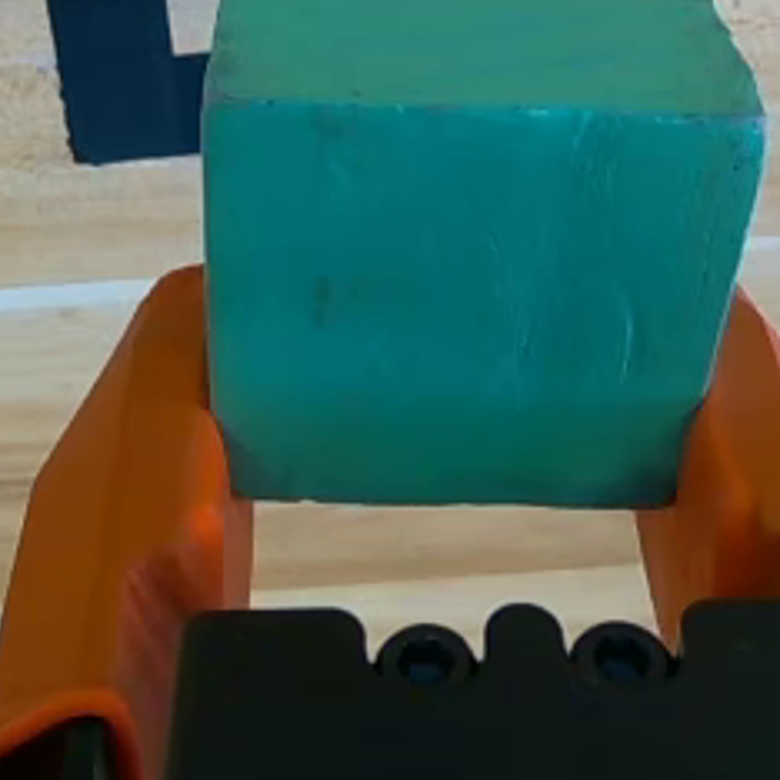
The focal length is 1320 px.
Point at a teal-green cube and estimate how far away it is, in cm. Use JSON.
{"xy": [485, 115], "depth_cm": 9.7}
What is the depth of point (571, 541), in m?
0.298
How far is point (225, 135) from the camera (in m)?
0.098
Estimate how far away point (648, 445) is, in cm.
11.4
